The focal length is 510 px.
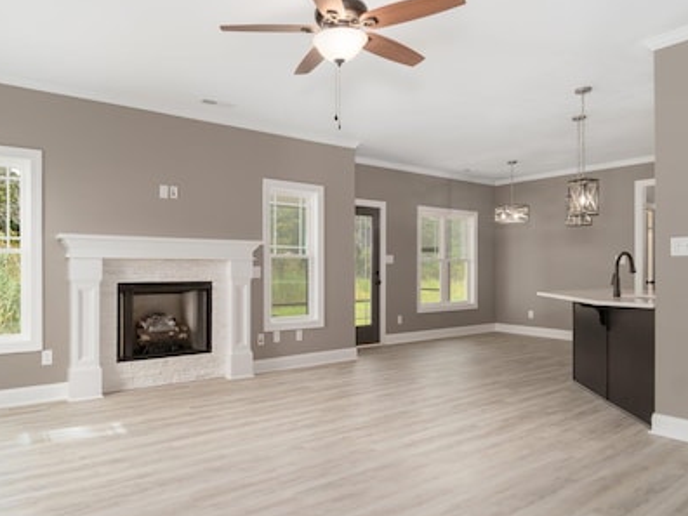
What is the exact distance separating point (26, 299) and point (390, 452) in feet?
10.6

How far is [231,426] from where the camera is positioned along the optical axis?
144 inches

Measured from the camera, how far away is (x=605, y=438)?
368 centimetres

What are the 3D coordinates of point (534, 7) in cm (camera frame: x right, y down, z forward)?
(114, -153, 333)

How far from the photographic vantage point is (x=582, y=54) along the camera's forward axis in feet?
13.4

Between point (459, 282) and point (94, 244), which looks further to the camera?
point (459, 282)

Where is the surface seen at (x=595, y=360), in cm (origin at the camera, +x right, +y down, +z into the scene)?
(223, 93, 490)

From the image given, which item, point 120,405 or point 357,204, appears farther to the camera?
point 357,204

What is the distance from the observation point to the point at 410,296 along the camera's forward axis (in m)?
8.29

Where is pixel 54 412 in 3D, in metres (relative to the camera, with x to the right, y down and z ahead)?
(-2.32, 1.24, 3.85)

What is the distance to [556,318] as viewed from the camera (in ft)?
28.9

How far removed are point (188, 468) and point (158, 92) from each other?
331 centimetres

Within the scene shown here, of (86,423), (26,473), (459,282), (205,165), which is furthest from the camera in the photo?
(459,282)

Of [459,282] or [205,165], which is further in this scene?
[459,282]

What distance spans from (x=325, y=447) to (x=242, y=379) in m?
2.14

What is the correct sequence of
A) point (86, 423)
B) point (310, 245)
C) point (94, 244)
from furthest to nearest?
point (310, 245) → point (94, 244) → point (86, 423)

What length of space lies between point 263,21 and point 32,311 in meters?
3.02

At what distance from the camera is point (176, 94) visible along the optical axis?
462 centimetres

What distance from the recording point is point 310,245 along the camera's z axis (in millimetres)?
6237

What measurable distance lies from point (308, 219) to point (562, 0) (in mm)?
3629

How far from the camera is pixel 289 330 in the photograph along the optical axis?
19.4 feet

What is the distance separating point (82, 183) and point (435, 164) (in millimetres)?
5363

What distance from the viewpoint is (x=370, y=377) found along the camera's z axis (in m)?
5.46
